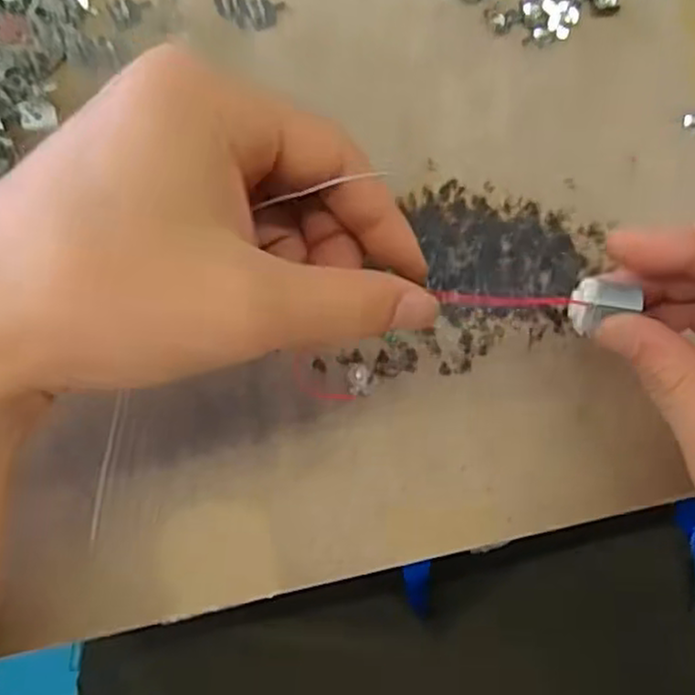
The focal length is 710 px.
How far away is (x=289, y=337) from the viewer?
0.645 ft

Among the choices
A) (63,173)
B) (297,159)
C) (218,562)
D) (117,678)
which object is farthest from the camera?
(117,678)

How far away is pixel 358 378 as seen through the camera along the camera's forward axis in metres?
0.285

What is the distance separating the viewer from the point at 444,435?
290 millimetres

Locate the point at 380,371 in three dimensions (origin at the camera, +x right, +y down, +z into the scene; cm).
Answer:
(1.5, 1.0, 29.1)

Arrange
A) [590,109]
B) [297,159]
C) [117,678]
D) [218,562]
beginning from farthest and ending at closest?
[117,678] > [590,109] > [218,562] > [297,159]

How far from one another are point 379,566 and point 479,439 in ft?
0.216

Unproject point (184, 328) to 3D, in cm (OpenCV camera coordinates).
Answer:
(-3.8, -0.4, 18.3)

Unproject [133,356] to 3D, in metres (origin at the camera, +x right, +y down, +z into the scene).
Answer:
(-0.050, 0.003, 0.182)

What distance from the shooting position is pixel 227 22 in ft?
1.024

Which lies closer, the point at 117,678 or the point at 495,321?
the point at 495,321

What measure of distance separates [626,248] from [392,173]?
109 mm

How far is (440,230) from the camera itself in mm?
299

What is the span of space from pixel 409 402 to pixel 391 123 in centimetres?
11.8

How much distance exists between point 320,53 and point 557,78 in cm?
10.3

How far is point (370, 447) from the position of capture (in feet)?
0.952

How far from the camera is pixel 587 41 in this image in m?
0.311

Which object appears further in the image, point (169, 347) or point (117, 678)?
point (117, 678)

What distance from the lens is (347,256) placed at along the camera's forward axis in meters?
0.232

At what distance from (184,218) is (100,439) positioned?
133 millimetres

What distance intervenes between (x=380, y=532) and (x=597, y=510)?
0.297ft

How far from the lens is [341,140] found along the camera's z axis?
0.700ft

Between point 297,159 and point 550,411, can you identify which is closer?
point 297,159
